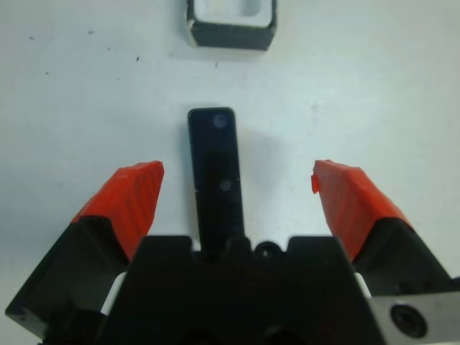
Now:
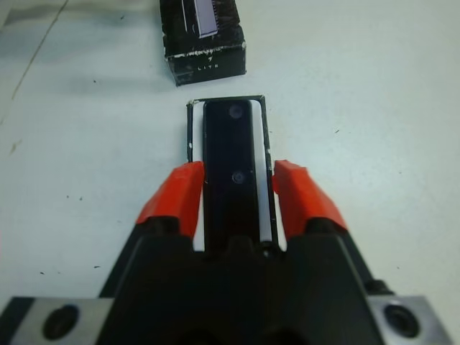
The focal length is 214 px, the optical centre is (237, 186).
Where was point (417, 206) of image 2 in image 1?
[412, 12]
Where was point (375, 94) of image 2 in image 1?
out of view
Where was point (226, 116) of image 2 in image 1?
moved
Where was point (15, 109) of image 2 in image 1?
out of view
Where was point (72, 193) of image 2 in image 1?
out of view
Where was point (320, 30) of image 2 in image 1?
out of view
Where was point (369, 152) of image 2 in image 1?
out of view
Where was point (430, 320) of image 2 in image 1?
on the gripper
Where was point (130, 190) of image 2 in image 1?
out of view
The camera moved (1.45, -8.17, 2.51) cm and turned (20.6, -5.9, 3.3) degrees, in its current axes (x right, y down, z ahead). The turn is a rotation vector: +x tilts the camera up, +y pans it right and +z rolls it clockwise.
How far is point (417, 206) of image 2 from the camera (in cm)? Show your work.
Same point in image 1: (412, 12)
Lens distortion: too large to triangulate
Estimated depth ≈ 13.2 cm
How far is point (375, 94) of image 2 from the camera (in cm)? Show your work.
Same point in image 1: out of view, so can't triangulate
Estimated depth ≈ 15.5 cm
